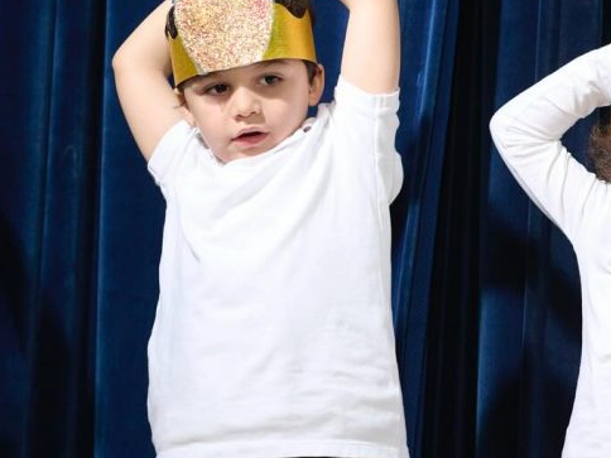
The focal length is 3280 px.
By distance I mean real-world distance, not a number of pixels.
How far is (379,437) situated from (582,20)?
0.92 m

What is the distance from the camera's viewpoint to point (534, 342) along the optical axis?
178 inches

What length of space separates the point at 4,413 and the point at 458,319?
0.80m

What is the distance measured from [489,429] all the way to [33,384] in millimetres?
841

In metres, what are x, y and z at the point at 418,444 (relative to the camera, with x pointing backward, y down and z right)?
(-4.48, 0.29, 0.15)

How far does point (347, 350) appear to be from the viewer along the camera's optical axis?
12.8ft

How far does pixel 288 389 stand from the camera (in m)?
3.86

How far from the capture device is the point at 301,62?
4.16 metres

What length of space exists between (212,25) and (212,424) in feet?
1.72

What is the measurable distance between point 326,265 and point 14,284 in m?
1.24

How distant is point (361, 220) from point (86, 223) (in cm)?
112

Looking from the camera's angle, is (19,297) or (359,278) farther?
(19,297)

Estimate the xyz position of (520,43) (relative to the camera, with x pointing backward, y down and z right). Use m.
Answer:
(-4.61, -0.26, 0.30)

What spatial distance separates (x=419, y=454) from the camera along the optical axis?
14.8 feet

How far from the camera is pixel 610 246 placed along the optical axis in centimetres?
416

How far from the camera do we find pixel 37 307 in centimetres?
506

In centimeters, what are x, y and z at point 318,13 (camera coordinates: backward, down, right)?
(-476, -31, 2)

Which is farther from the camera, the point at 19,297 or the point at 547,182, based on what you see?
the point at 19,297

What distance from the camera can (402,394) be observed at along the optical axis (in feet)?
14.3

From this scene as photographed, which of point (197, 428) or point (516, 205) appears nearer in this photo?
point (197, 428)

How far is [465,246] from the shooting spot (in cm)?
471
